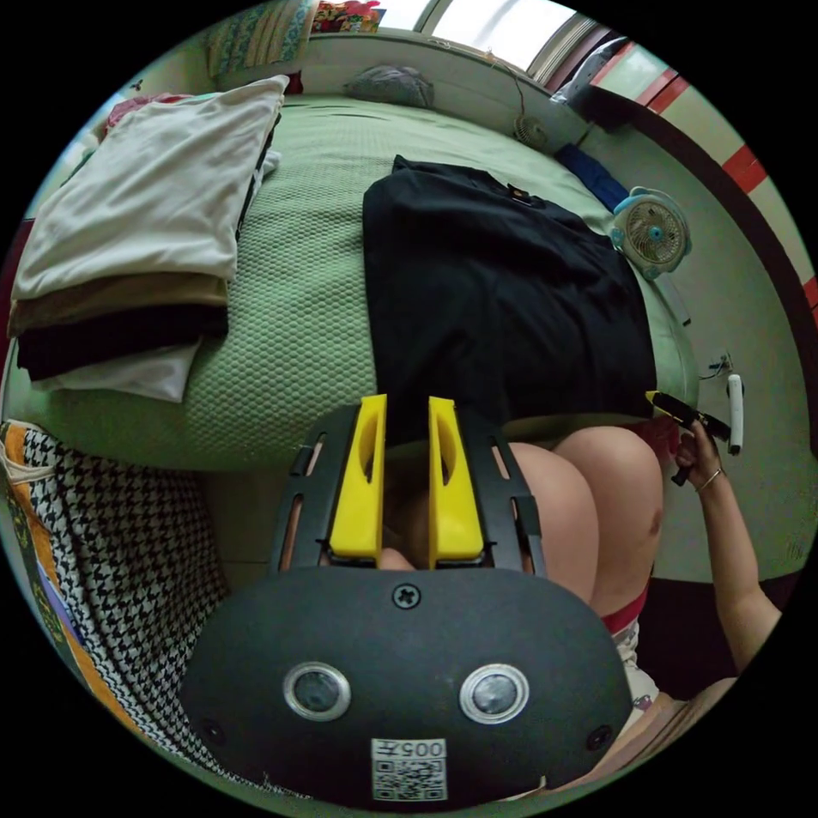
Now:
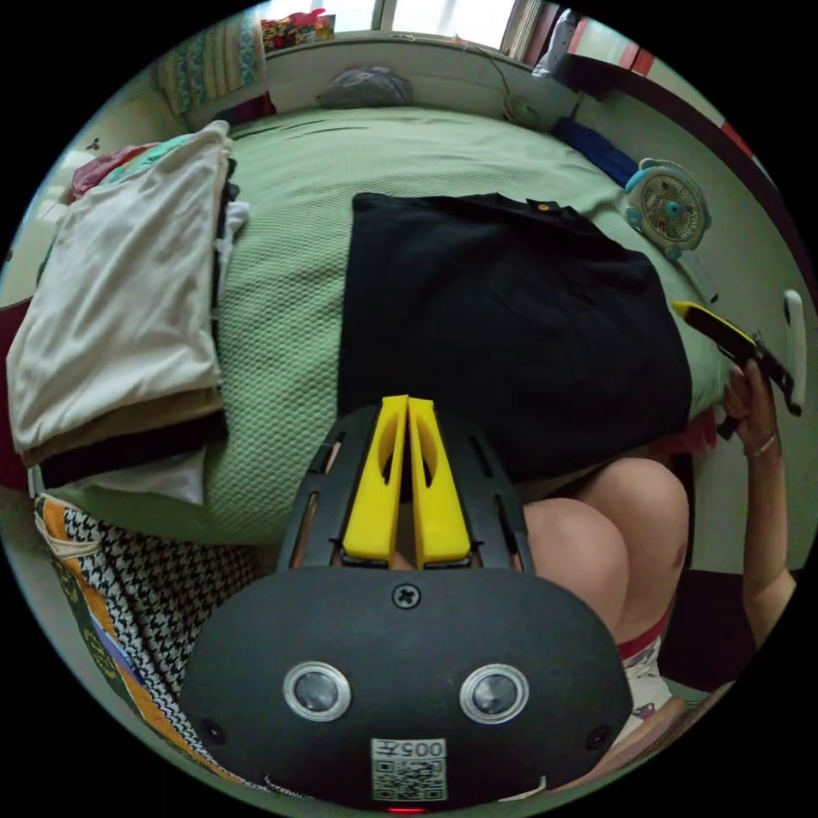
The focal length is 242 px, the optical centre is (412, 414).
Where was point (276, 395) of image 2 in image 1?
[285, 301]
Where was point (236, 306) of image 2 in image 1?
[257, 229]
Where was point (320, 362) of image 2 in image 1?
[332, 280]
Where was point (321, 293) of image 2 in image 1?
[339, 230]
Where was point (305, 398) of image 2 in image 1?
[312, 308]
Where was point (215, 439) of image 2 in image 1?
[213, 337]
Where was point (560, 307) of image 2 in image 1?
[542, 281]
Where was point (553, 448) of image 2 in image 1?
[533, 389]
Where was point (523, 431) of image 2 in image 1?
[507, 367]
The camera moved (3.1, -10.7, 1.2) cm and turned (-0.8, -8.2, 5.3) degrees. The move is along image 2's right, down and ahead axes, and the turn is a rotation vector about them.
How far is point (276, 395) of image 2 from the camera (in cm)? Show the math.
Same point in image 1: (285, 301)
Lens distortion: too large to triangulate
Depth: about 26.5 cm
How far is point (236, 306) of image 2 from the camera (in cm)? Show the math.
Same point in image 1: (257, 229)
Lens distortion: too large to triangulate
Depth: about 26.9 cm
